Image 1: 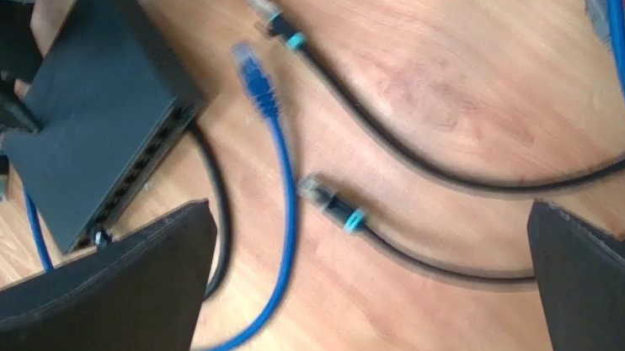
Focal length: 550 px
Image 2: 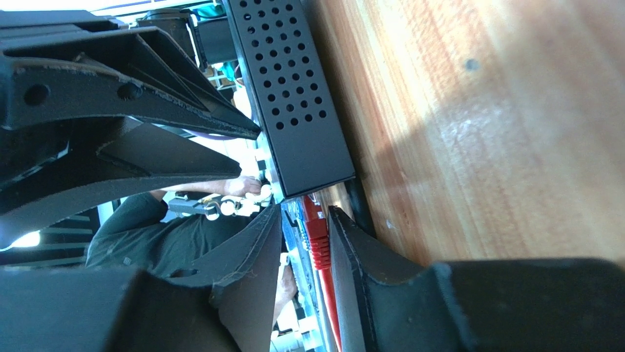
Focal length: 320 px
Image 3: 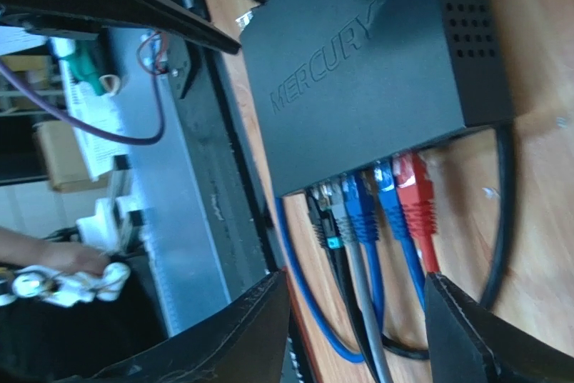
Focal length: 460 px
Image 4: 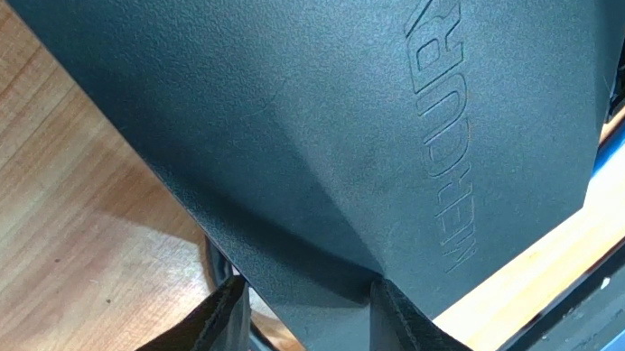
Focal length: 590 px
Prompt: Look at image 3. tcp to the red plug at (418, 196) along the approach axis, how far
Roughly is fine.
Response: 2 inches

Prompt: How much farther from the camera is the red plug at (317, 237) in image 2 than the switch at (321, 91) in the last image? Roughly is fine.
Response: 2 inches

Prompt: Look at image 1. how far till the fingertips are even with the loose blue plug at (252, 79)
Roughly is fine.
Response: 6 inches

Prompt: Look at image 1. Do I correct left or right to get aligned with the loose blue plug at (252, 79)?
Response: Left

